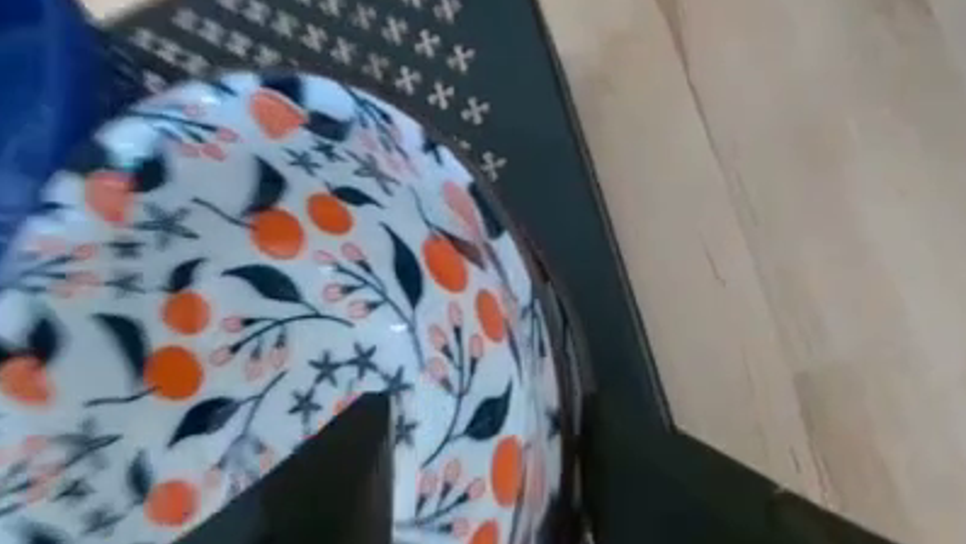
What's the along-axis gap between the gripper tips and the white floral mini bowl seen at [273, 265]? Around 4.7 centimetres.
alignment move for the white floral mini bowl seen at [273, 265]? 3.9 centimetres left, 1.0 centimetres up.
